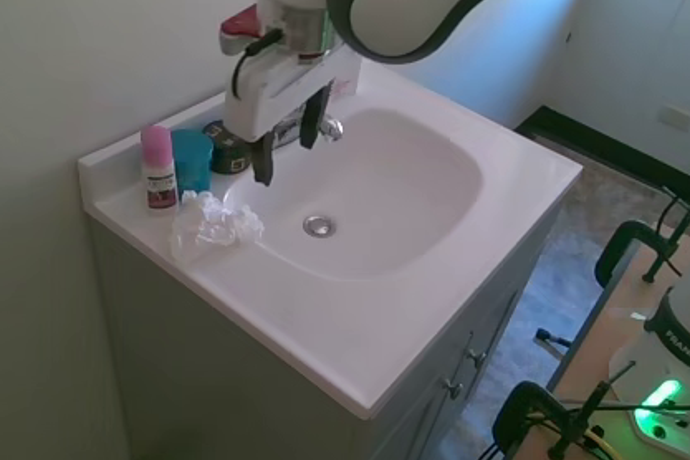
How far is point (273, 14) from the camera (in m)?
0.599
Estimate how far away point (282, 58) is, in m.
0.615
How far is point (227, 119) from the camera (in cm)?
63.1
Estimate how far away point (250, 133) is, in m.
0.627
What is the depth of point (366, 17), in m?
0.490
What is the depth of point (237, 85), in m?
0.593
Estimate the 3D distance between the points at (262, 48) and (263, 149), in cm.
12.7
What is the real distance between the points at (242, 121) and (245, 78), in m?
0.044
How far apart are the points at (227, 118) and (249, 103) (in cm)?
3.5
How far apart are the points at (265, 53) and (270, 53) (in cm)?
0.8
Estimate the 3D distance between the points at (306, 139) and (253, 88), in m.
0.199
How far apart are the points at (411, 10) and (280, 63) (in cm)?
17.0
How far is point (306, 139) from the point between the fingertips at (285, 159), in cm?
4.0
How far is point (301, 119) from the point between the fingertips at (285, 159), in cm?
5.2
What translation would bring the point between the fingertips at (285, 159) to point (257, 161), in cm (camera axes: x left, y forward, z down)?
2.6, -5.5, 0.8
